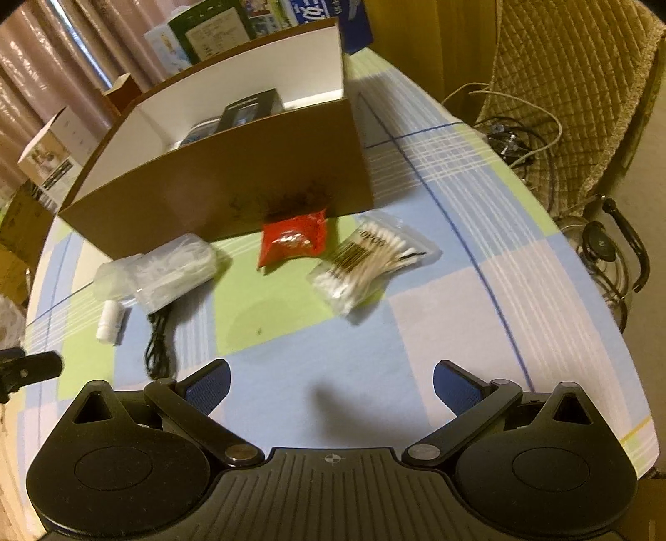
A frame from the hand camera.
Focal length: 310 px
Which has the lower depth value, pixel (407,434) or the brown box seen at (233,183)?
Pixel (407,434)
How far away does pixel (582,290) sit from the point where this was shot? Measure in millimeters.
186 mm
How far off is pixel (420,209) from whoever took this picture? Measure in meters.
0.262 m
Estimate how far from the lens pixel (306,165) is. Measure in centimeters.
22.4 cm
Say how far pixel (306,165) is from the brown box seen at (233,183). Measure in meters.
0.064 m
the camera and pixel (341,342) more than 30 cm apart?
Nope
